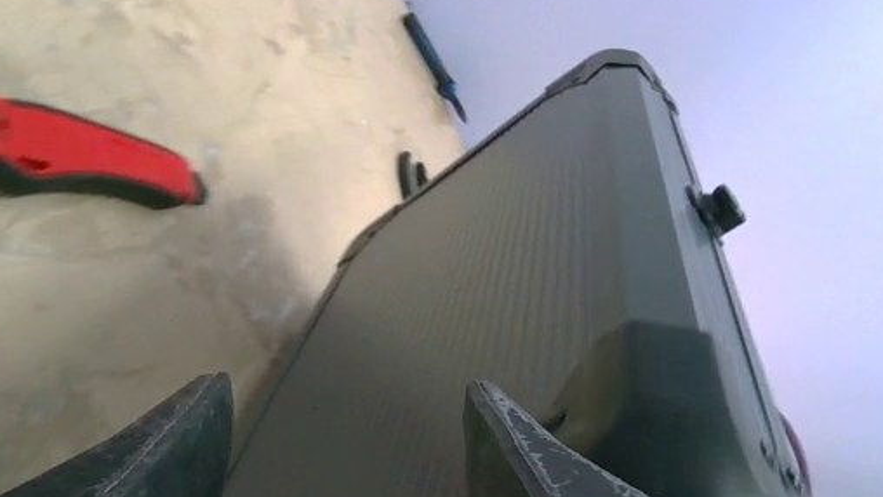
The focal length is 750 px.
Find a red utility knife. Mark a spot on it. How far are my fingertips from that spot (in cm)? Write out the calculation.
Where the fingertips would meet: at (347, 393), depth ≈ 14.8 cm
Red utility knife: at (75, 153), depth ≈ 33.2 cm
Forward = object depth - fingertip depth = 33.2 - 14.8 = 18.4 cm
Right of the fingertips ≈ -13.0 cm
Down from the fingertips ≈ -7.6 cm
Total distance = √(forward² + right² + down²) = √(18.4² + (-13.0)² + (-7.6)²) = 23.8 cm
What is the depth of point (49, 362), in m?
0.311
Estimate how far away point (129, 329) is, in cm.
35.6
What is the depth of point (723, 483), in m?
0.134
